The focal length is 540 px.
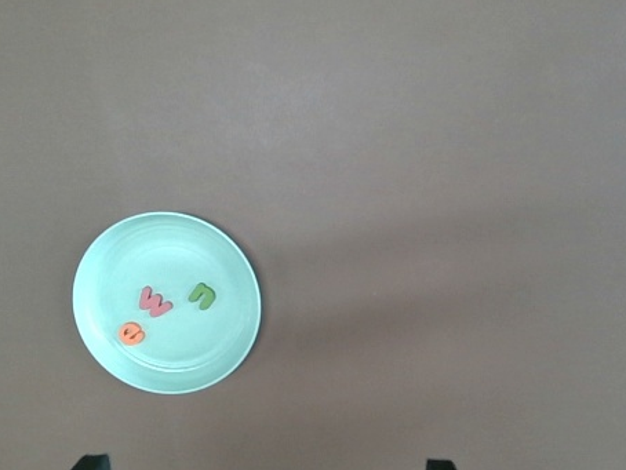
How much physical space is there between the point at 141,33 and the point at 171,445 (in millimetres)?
452

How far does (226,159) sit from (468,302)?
0.990ft

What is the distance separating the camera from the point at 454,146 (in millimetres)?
562

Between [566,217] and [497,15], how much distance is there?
21.8 centimetres

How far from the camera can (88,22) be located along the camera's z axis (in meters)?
0.548

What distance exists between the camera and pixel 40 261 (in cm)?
57.8

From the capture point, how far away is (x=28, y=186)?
0.568 meters

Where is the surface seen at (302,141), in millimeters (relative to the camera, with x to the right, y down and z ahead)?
(-11, -96, 562)

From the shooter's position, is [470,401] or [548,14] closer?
[548,14]

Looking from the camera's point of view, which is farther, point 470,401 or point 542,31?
point 470,401

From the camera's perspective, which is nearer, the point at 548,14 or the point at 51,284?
the point at 548,14

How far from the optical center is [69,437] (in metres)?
0.603

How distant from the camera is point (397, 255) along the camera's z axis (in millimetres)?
576

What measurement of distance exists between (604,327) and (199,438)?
0.475 meters

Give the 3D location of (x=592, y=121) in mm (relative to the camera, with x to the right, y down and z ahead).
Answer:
(287, -116, 558)

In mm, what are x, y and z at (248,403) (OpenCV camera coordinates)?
(-73, 192, 597)

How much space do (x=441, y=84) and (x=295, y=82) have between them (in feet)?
0.487

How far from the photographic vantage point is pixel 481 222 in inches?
22.50

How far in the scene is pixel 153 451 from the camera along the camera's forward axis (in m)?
0.604

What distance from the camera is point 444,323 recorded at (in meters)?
0.584

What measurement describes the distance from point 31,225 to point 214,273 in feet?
0.673
